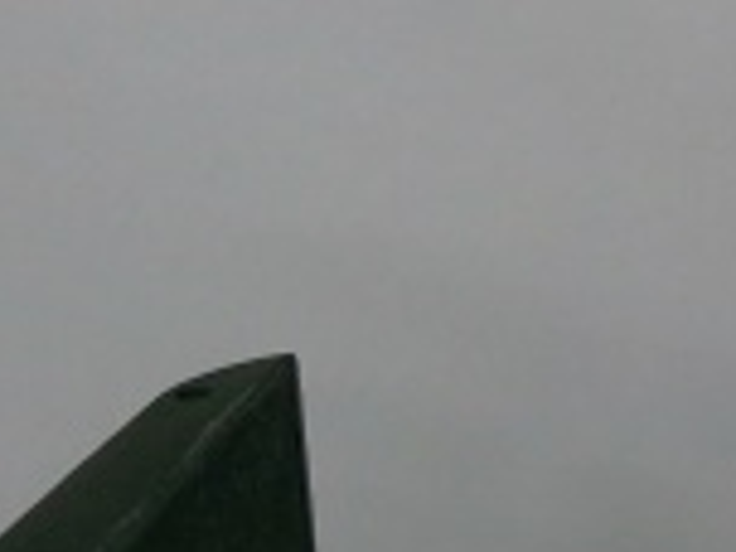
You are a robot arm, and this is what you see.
From the camera, how far is the point at (651, 152)?

About 9.3 inches.

How far does the camera sit from the point at (680, 457)?

About 7.1 inches.

The point at (336, 123) from the point at (680, 457), distance?

About 4.2 inches.

If you stretched a string from the point at (651, 152) straight to the point at (254, 254), how long would it be?

About 3.6 inches.

Tell me which of the point at (719, 423) and the point at (336, 123) is more distant from the lens.

The point at (336, 123).

